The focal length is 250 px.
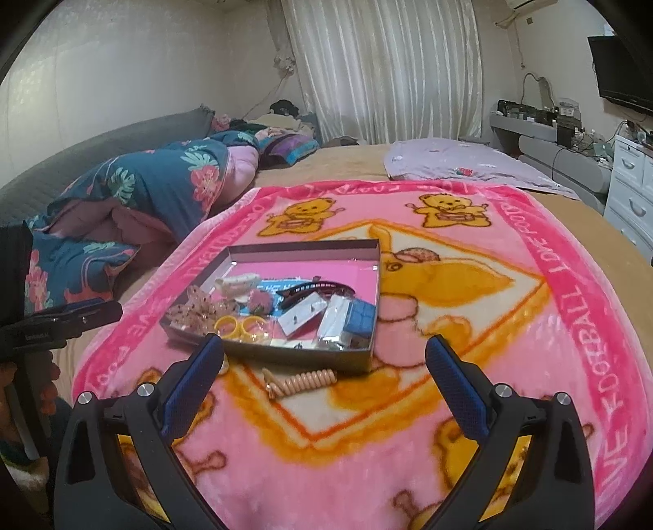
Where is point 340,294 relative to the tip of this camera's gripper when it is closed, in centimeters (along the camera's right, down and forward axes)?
(2.0, -0.1, 19.7)

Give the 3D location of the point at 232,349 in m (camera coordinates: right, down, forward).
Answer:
(-0.108, 0.096, 0.270)

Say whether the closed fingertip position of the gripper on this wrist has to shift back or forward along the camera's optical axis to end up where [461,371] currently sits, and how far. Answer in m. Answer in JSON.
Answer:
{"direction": "back", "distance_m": 0.050}

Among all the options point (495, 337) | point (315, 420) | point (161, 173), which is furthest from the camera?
point (161, 173)

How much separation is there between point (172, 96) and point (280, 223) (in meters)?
1.986

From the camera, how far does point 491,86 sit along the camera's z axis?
1.749 meters

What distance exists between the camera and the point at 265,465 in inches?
6.59

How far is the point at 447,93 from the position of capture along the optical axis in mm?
1943

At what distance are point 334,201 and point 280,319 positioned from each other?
1.470ft

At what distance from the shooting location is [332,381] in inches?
9.38

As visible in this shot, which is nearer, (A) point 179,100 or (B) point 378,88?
(A) point 179,100

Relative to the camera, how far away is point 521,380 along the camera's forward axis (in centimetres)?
18.4

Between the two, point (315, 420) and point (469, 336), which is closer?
point (315, 420)

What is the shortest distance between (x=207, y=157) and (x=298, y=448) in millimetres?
772

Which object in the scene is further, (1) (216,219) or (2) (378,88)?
(2) (378,88)

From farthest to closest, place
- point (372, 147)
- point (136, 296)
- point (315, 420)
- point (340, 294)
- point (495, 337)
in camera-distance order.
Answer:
point (372, 147) → point (136, 296) → point (340, 294) → point (495, 337) → point (315, 420)

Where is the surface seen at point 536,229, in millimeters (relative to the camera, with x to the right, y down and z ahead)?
(472, -85, 402)

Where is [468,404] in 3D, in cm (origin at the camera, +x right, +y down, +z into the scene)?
(4.9, 4.7, 6.6)

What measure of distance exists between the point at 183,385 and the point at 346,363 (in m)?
0.194

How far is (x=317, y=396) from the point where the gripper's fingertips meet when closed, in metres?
0.140

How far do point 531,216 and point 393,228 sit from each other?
37.7 cm

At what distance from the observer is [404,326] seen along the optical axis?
0.965 feet

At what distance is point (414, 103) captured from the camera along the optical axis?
6.893 feet

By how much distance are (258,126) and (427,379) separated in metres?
2.304

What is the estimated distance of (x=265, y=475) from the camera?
159 mm

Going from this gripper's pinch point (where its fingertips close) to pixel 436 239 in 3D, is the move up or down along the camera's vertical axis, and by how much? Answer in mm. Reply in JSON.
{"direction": "up", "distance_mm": 90}

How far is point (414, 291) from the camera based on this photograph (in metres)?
0.341
